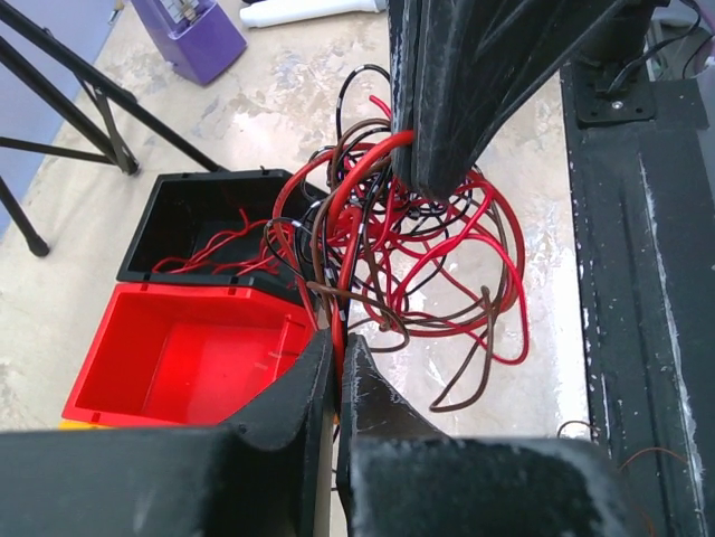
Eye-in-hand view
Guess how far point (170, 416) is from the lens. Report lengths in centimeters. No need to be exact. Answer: ~41 cm
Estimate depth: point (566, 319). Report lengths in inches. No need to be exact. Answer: ~14 in
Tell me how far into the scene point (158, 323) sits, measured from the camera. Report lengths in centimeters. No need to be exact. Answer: ~43 cm
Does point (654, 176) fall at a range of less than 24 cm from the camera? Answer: no
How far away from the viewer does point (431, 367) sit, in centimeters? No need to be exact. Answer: ~37 cm
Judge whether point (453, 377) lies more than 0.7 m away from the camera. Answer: no
